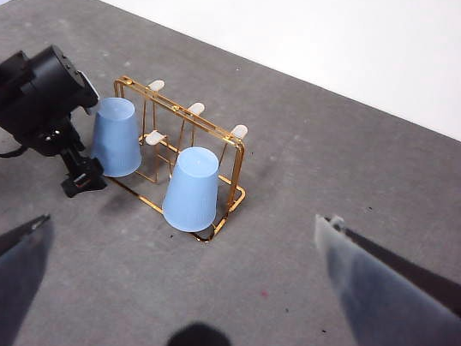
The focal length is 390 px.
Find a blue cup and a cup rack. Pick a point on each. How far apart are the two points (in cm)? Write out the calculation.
Blue cup: pixel (189, 205), depth ≈ 52.7 cm
Cup rack: pixel (157, 139), depth ≈ 55.8 cm
Gap across the image ≈ 10.4 cm
Depth gap = 55.8 - 52.7 = 3.1 cm
Distance = √(gap across the image² + depth gap²) = √(10.4² + 3.1²) = 10.9 cm
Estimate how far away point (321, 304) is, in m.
0.55
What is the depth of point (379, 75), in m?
0.82
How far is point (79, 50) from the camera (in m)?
0.90
